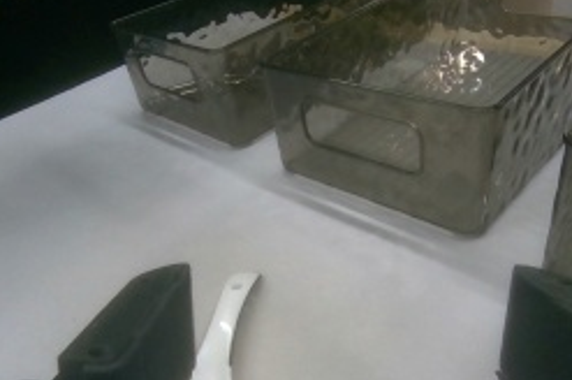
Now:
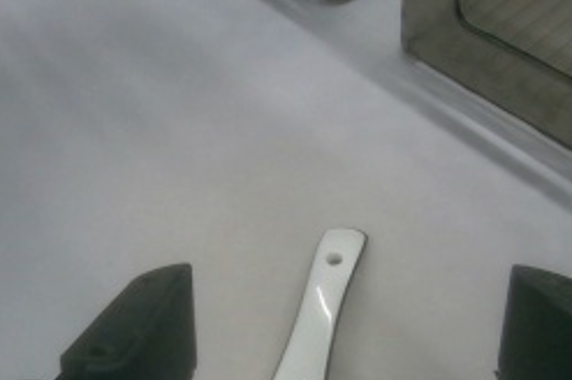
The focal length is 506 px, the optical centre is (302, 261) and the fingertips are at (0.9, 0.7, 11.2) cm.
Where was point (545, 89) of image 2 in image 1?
[367, 173]
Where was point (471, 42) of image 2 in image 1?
[322, 154]
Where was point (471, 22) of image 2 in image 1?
[319, 141]
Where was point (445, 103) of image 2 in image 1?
[314, 195]
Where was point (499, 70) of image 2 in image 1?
[341, 168]
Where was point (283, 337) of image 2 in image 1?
[201, 343]
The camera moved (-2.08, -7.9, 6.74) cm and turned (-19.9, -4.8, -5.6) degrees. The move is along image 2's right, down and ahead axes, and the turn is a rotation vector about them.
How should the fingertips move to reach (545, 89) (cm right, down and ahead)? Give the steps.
In image 1: (367, 173)
Lens distortion: small
Without the rotation = (367, 173) rotated by (19.9, 4.8, 5.6) degrees = (442, -21)
Parallax in y = -21 - 89 = -110 px
Pixels from centre = -21 - 261 = -282 px
Depth = (focal length * move down - pixels from centre * move ahead) / parallax = (506 * (-7.9) - (-282) * 6.74) / (-110) = (-3997.4 - (-1900.68)) / (-110) = -2096.72 / (-110) = 19.1 cm
Right of the camera = (x - centre x) * depth / focal length = (545 - 302) * 19.1 / 506 = 9.2 cm
Down from the camera = (y - centre y) * depth / focal length = (89 - 261) * 19.1 / 506 = -6.5 cm
From the fingertips = (right, down, depth) - fingertips = (9.2, -6.5, 19.1) - (0.9, 0.7, 11.2) = (8.3, -7.2, 7.9) cm
Between the fingers? no
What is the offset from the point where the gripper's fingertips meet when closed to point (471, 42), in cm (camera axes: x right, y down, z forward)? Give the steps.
In image 1: (322, 154)
Lens distortion: small
Without the rotation = (322, 154) rotated by (19.9, 4.8, 5.6) degrees = (393, -50)
Parallax in y = -50 - 42 = -92 px
Pixels from centre = -50 - 261 = -311 px
Depth = (focal length * move down - pixels from centre * move ahead) / parallax = (506 * (-7.9) - (-311) * 6.74) / (-92) = (-3997.4 - (-2096.14)) / (-92) = -1901.26 / (-92) = 20.7 cm
Right of the camera = (x - centre x) * depth / focal length = (471 - 302) * 20.7 / 506 = 6.9 cm
Down from the camera = (y - centre y) * depth / focal length = (42 - 261) * 20.7 / 506 = -9.0 cm
From the fingertips = (right, down, depth) - fingertips = (6.9, -9.0, 20.7) - (0.9, 0.7, 11.2) = (6.0, -9.7, 9.5) cm
Between the fingers? no
